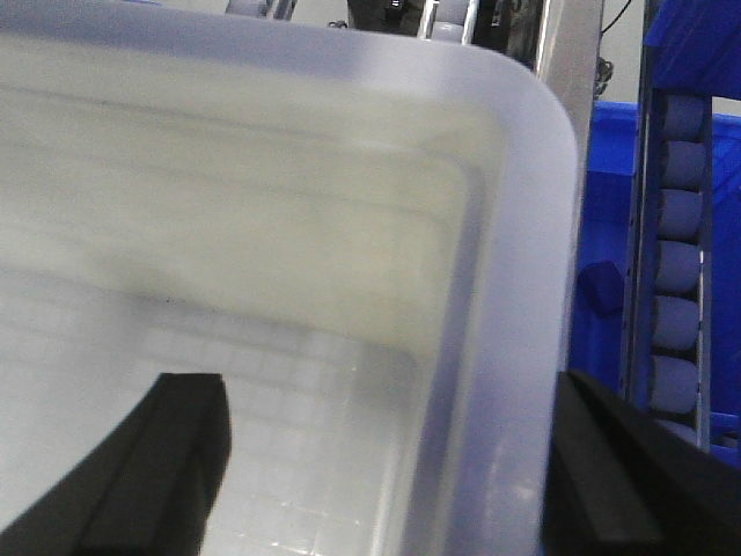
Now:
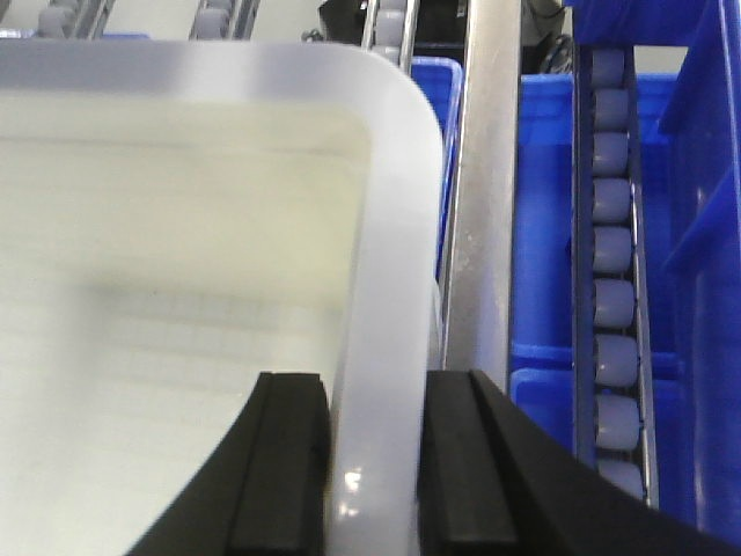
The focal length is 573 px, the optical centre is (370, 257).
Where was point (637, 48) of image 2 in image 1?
[715, 99]
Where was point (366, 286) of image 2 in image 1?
moved
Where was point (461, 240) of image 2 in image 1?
hidden
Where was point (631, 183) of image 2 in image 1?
[700, 251]
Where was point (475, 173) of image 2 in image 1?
hidden
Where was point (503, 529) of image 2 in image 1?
on the gripper
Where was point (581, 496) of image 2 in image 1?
on the gripper
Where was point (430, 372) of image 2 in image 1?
on the gripper
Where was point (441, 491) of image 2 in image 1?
on the gripper
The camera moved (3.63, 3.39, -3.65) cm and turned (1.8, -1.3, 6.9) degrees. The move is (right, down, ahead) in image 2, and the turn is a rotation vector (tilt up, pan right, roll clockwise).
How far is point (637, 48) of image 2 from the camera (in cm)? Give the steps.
In image 1: (715, 99)
Lens distortion: small
Without the rotation = (715, 99) rotated by (-1.8, 1.3, -6.9) degrees = (709, 75)
Disparity in x = 709 − 637 = 72 px
Pixels from centre = 709 − 370 = 339 px
Depth = (focal length × move right − pixels from centre × move ahead) ÷ disparity = (573 × 3.63 − 339 × (-3.65)) ÷ 72 = (2079.99 − (-1237.35)) ÷ 72 = 3317.34 ÷ 72 = 46.1 cm
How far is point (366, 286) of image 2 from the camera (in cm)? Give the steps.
In image 1: it moved, so can't triangulate
Depth by eye ≈ 11.2 cm
